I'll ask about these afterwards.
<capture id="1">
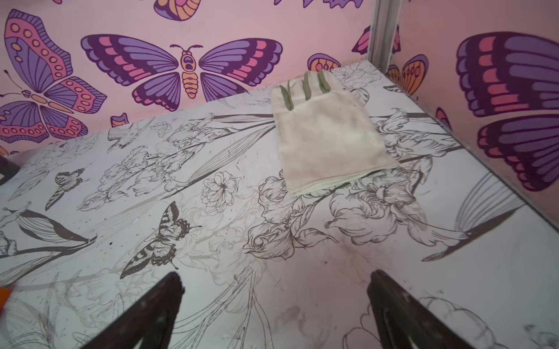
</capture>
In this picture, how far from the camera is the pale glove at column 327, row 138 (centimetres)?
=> 27.0
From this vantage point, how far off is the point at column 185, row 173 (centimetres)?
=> 29.8
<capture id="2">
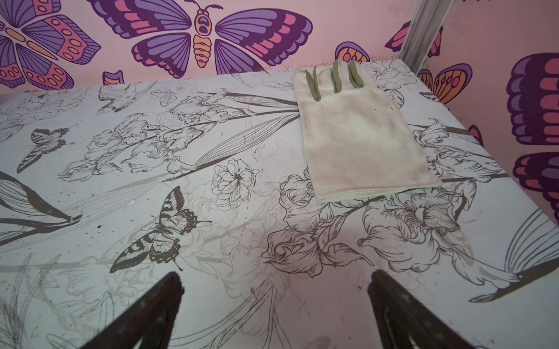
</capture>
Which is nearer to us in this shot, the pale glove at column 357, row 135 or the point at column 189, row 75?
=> pale glove at column 357, row 135
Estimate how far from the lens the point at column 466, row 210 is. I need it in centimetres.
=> 18.8
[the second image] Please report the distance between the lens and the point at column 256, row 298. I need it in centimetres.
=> 15.7
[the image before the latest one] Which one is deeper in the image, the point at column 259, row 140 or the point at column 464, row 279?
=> point at column 259, row 140
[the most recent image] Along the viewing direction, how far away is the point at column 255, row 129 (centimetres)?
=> 28.0
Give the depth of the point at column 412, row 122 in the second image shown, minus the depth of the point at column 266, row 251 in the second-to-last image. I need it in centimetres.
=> 7.0
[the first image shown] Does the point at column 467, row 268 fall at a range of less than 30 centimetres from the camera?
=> yes
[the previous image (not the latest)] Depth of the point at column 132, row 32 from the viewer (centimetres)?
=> 37.0
